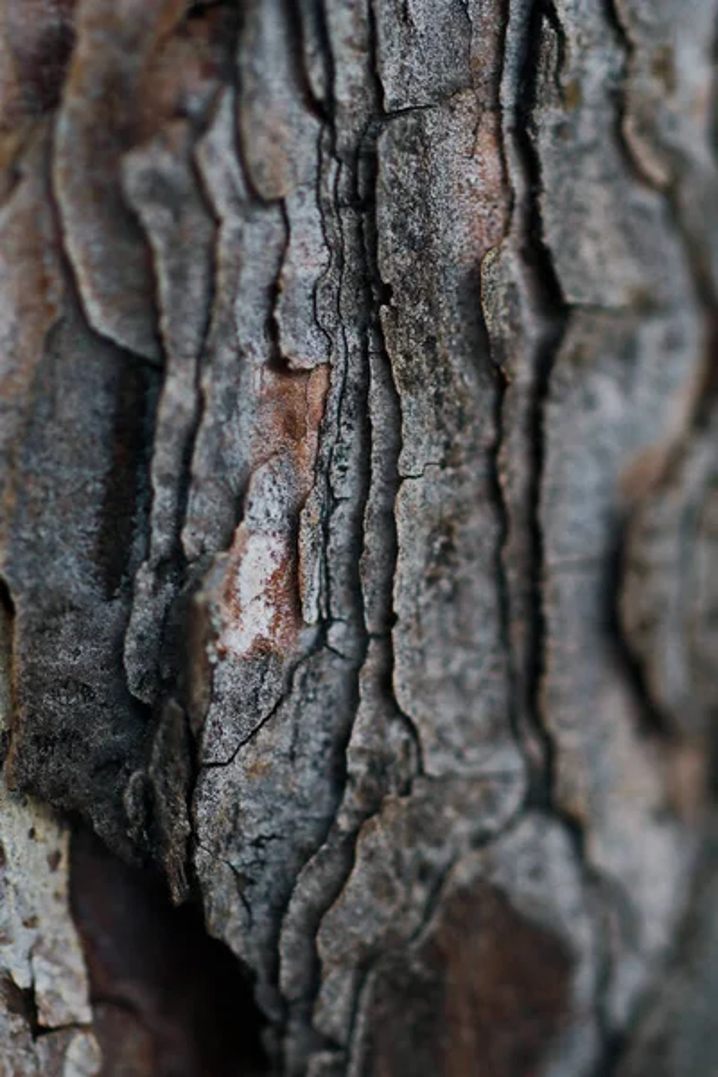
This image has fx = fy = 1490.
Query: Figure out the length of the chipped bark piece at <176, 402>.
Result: ~7.3 centimetres
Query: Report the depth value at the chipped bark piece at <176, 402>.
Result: ~19.0 centimetres
